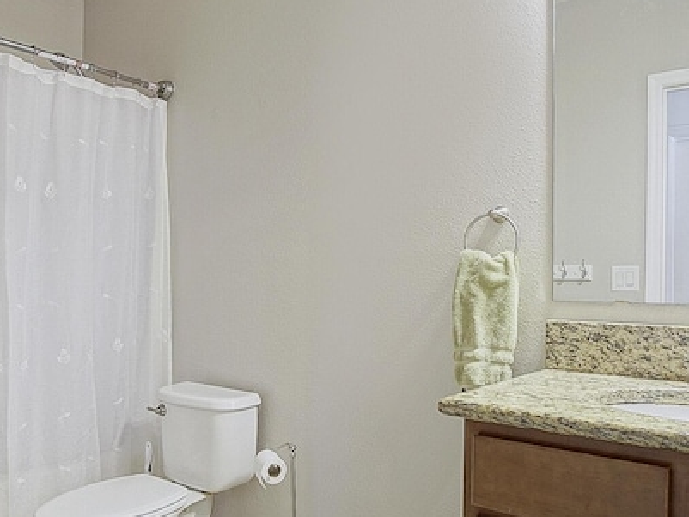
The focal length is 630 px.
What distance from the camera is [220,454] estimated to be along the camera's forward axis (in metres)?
2.16

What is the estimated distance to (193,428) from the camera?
2213 mm

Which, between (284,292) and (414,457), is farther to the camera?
(284,292)

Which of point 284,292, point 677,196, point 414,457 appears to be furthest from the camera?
point 284,292

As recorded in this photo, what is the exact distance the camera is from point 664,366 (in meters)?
1.43

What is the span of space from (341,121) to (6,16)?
5.85 feet

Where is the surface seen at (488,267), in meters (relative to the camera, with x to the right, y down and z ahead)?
(0.37, 0.02, 1.61)

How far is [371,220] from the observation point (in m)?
2.01

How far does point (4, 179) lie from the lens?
2165 millimetres

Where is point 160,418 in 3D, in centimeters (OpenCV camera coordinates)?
(-74, 64, 252)

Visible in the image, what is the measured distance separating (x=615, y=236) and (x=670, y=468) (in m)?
0.71

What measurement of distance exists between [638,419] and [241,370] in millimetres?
1604

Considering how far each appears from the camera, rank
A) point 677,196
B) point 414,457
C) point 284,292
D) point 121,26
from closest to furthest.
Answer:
point 677,196 < point 414,457 < point 284,292 < point 121,26

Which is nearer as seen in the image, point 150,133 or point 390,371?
point 390,371

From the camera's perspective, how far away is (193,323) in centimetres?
258

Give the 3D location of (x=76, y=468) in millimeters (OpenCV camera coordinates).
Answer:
(-985, 773, 2309)

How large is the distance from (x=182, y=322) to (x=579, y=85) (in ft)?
5.84

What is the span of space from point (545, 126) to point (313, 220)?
0.84 metres

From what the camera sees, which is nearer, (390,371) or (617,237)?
(617,237)

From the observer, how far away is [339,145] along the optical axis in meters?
2.10

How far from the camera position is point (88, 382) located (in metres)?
2.34

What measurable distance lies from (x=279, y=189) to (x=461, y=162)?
744mm

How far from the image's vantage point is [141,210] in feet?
8.48
